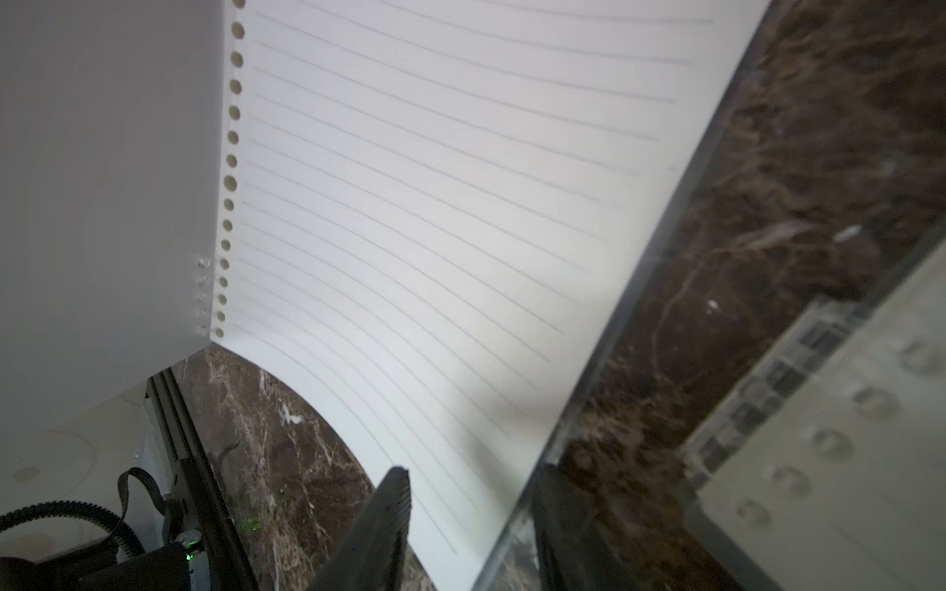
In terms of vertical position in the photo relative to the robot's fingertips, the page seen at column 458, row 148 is further up.
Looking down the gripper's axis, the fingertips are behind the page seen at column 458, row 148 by 50 mm.
